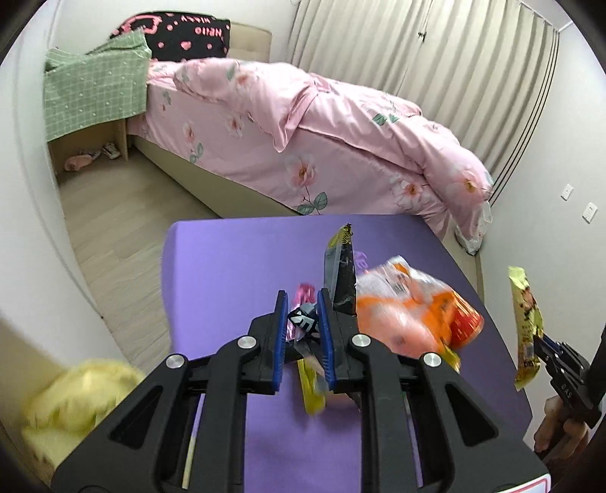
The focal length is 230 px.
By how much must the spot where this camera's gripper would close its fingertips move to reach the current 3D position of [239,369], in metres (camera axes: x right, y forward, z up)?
(-0.019, -0.066, -0.005)

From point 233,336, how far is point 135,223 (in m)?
0.995

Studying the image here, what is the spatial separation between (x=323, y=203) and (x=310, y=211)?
0.189 feet

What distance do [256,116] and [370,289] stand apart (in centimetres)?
53.6

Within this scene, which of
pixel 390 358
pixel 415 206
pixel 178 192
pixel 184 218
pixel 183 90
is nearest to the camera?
pixel 390 358

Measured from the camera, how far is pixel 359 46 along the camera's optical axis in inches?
65.88

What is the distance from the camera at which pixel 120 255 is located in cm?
76.5

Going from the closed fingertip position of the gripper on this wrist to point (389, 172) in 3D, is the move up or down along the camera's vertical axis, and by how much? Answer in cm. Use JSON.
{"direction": "up", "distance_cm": 20.9}

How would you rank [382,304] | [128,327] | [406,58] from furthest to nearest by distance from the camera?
[406,58], [128,327], [382,304]

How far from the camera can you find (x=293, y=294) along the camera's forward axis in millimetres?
298

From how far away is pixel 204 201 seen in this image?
3.457 ft

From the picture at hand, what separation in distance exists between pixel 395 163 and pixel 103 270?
3.617 ft

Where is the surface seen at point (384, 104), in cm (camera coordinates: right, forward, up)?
(43.9, 100.9, 72.2)

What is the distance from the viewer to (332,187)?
2.111ft

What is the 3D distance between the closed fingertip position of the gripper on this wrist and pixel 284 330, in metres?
0.043

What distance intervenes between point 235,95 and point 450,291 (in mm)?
696

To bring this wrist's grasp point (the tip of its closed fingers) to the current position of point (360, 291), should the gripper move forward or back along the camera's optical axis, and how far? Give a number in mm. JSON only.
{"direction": "forward", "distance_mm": 121}

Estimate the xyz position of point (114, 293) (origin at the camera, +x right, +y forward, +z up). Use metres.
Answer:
(-0.698, 0.652, -0.192)

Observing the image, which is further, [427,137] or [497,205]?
[497,205]

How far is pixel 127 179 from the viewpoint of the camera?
3.594 ft

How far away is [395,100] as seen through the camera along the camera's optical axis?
3.741 ft

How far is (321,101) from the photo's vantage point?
57.0 centimetres

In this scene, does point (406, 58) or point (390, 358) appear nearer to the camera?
point (390, 358)

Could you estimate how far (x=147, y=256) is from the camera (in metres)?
0.810

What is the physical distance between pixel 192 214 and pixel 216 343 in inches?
37.04

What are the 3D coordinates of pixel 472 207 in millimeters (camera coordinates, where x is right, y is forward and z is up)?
(412, 445, 83)
